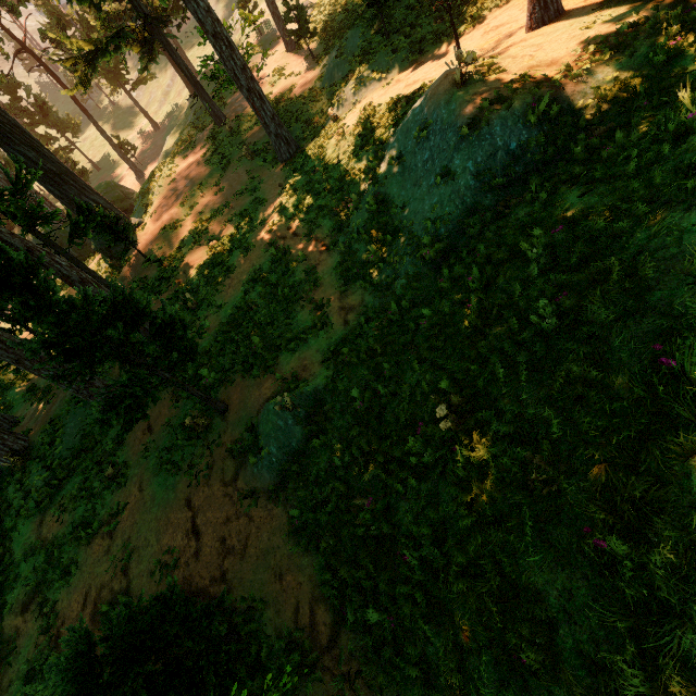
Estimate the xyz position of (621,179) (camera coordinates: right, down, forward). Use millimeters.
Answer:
(3736, -2295, 4754)

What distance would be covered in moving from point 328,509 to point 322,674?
2644 millimetres

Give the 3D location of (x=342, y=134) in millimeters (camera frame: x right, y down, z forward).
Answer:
(-251, -8981, 14625)

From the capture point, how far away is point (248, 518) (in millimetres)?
8328

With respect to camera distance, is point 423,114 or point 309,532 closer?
point 309,532

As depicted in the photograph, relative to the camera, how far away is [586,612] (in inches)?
117

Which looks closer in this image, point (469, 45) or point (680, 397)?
point (680, 397)

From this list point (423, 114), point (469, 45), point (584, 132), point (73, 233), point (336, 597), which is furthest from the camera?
point (73, 233)

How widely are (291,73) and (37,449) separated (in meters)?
25.5

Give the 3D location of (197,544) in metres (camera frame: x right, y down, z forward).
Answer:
(-3.65, 4.76, 8.44)

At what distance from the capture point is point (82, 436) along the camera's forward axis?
12.5 meters

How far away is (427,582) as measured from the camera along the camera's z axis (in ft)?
16.6

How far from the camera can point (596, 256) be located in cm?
426

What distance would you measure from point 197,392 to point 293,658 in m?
6.28

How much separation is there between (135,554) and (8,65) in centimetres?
10178

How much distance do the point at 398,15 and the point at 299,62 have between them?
1042cm

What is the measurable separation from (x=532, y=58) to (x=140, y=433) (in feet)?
49.6

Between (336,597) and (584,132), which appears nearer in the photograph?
(336,597)

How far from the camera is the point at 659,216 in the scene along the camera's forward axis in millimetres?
3812

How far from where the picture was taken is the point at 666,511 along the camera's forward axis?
101 inches

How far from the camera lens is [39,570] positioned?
981cm

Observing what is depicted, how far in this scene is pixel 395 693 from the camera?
542 centimetres

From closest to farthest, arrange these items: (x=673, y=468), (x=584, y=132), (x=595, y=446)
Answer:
(x=673, y=468) < (x=595, y=446) < (x=584, y=132)
